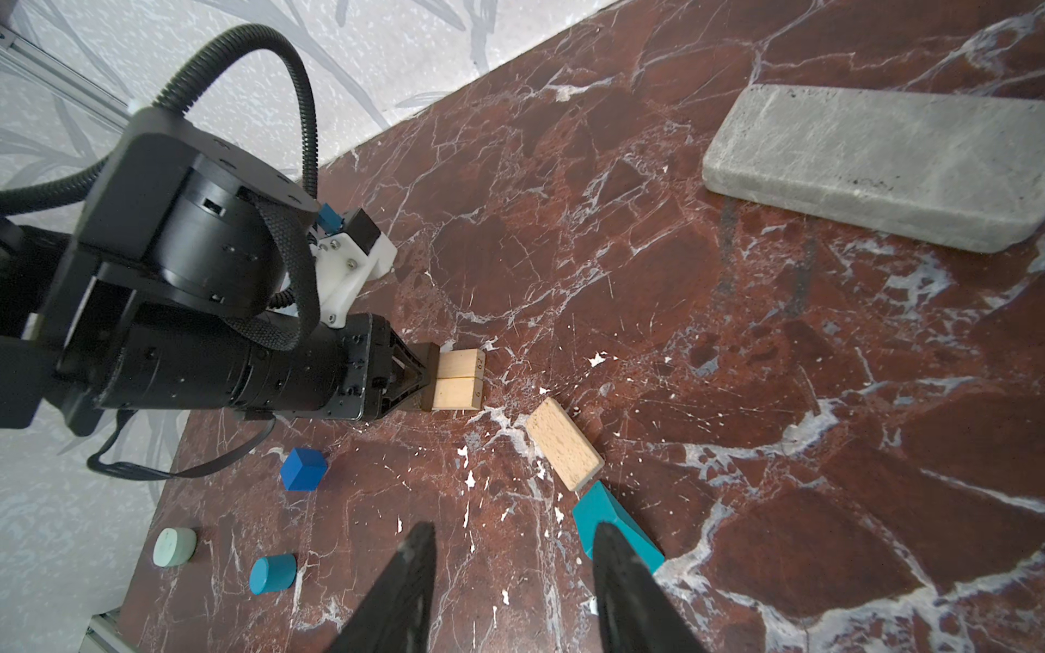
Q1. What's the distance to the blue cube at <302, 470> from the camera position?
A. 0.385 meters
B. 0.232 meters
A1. A. 0.385 meters

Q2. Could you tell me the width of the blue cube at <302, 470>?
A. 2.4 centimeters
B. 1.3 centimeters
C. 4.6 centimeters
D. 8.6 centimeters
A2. C. 4.6 centimeters

